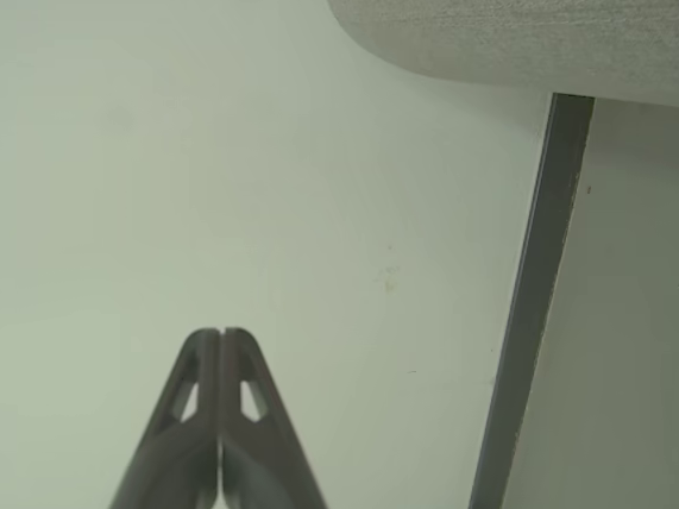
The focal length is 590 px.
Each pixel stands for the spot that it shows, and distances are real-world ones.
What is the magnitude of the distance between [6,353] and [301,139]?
0.38 m

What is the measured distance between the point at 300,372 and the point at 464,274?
0.736 feet

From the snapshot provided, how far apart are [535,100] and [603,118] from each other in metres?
0.08

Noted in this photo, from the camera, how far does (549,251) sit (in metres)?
0.73

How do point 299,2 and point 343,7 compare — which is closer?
point 343,7

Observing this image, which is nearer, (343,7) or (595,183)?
(343,7)

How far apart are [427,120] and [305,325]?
0.25 meters

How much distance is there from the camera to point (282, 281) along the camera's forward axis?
64.3cm

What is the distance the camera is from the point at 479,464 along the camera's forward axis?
83.7cm

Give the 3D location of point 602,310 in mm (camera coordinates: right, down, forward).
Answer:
(285, 64, 682)

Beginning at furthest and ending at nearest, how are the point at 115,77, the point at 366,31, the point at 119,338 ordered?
1. the point at 119,338
2. the point at 115,77
3. the point at 366,31

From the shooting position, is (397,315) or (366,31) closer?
(366,31)

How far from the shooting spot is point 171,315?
0.62 m

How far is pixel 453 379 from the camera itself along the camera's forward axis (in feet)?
2.52

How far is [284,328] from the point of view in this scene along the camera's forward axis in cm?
66.5

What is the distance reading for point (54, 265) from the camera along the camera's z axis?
0.56 meters

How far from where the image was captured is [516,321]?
2.486 ft

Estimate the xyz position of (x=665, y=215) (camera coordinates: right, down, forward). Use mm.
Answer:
(304, -34, 603)

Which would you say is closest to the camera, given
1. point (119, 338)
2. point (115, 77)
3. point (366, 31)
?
point (366, 31)

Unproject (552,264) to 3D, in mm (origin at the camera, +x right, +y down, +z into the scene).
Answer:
(251, 14, 742)

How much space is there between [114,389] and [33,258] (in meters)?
0.18

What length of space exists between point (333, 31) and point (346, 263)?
23.3 cm

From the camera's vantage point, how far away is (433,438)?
0.79 metres
